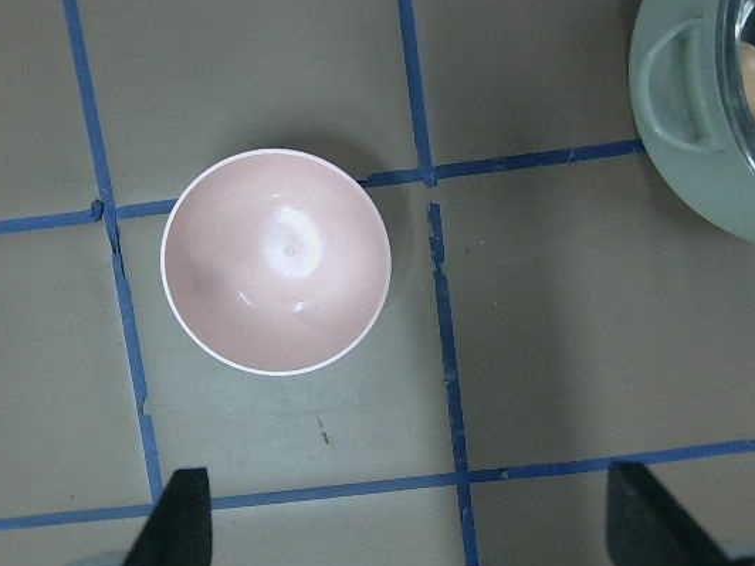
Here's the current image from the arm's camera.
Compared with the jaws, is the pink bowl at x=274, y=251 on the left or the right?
left

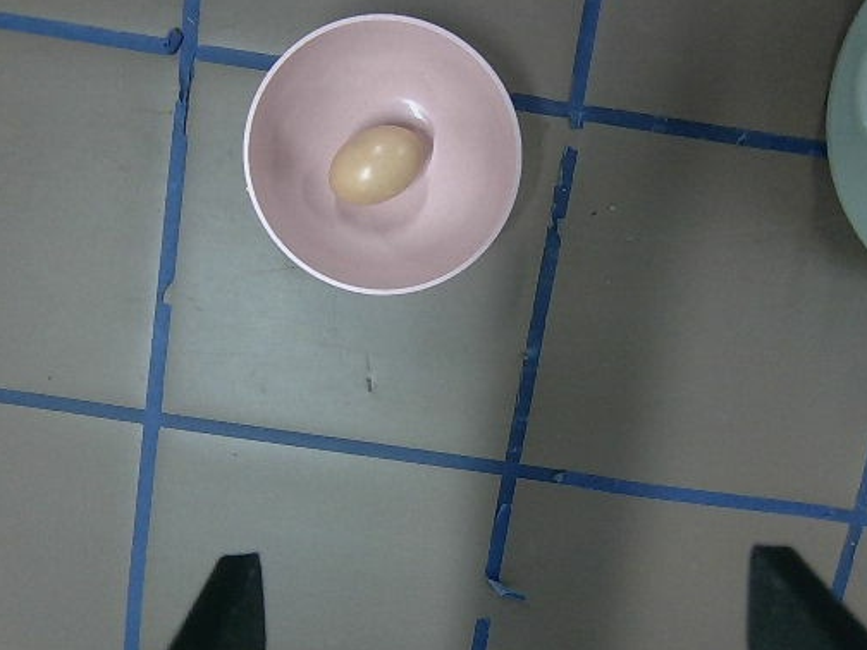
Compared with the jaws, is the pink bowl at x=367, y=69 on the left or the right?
left

